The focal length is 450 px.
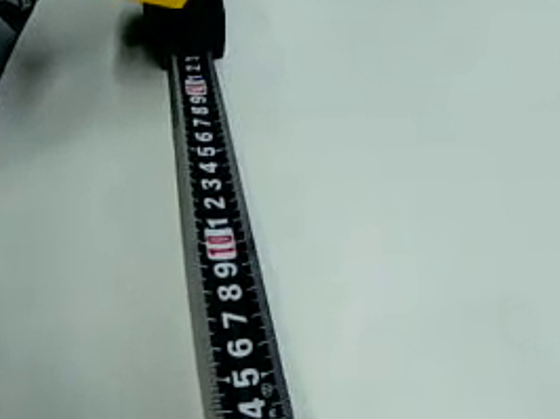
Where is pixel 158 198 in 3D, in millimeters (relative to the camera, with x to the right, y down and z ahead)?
(-52, -6, 188)

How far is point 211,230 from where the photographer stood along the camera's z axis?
6.52 inches

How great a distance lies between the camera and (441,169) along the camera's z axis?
0.193 metres

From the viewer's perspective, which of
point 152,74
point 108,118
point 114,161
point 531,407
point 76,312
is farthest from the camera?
point 152,74

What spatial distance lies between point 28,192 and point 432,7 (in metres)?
0.290

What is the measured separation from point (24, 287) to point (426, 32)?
0.273m

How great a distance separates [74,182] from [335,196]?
4.82 inches

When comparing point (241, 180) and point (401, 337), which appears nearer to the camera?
point (401, 337)

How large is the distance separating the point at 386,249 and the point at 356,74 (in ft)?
0.374

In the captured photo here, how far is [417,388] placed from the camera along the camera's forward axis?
0.134 metres

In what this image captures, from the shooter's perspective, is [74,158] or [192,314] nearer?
[192,314]

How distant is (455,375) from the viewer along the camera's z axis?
136 mm

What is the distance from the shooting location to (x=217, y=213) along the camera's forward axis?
17.1 cm

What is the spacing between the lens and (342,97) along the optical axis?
0.224 metres

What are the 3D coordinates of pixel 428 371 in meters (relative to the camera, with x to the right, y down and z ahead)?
(0.051, 0.054, 0.138)

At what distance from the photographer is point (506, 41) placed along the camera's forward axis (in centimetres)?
27.0

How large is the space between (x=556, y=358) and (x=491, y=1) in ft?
0.974

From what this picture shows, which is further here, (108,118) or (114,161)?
(108,118)

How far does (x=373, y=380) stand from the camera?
0.450 feet

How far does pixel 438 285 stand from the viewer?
0.517 feet

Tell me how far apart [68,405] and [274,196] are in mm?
115

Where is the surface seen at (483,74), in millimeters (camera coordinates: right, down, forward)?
(120, -86, 241)

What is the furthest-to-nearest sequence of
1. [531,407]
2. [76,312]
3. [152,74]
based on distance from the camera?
[152,74] > [76,312] > [531,407]
